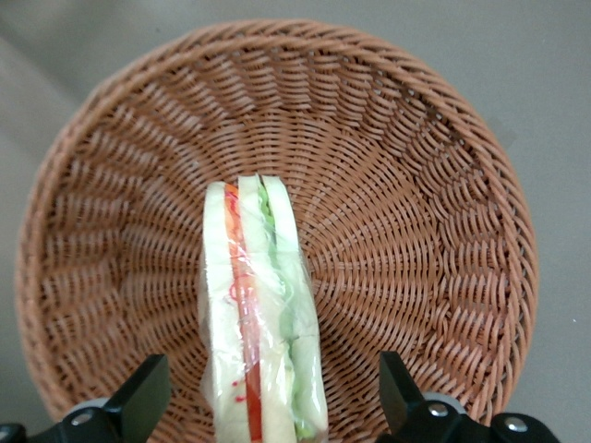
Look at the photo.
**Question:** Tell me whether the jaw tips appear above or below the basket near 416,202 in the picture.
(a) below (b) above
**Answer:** a

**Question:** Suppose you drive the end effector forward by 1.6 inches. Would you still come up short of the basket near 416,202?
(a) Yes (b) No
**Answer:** a

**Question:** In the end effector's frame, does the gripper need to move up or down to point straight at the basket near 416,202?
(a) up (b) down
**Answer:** a

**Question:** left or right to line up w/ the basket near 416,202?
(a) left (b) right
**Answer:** b

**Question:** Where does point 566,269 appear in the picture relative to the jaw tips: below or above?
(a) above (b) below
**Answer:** a

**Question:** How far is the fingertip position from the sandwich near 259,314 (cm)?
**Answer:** 1.5 centimeters

